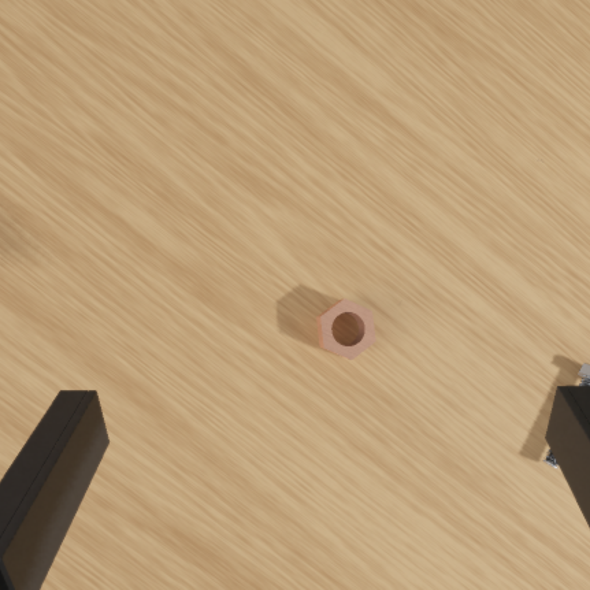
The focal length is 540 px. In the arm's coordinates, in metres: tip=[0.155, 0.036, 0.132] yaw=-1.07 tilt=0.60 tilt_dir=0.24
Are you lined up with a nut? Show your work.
Nut: at (363, 329)
Going straight down, the gripper lands at: (290, 379)
Offset right in the image ~ 0.026 m
Offset up in the image ~ 0.018 m
Image right, in the arm's axes = (cos(yaw), sin(yaw)) = (cos(-1.07), sin(-1.07)) = (0.480, -0.877)
Image up, in the arm's axes = (-sin(yaw), cos(yaw)) = (0.877, 0.480)
Move = offset right * image right + offset up * image up = 0.026 * (0.480, -0.877) + 0.018 * (0.877, 0.480) = (0.028, -0.014) m
New position = tip + move = (0.155, 0.036) + (0.028, -0.014) = (0.183, 0.022) m
Distance to move = sqrt(0.028**2 + (-0.014)**2) = 0.031 m
Lined up (within 0.02 m)? 0.031 >= 0.02, so no
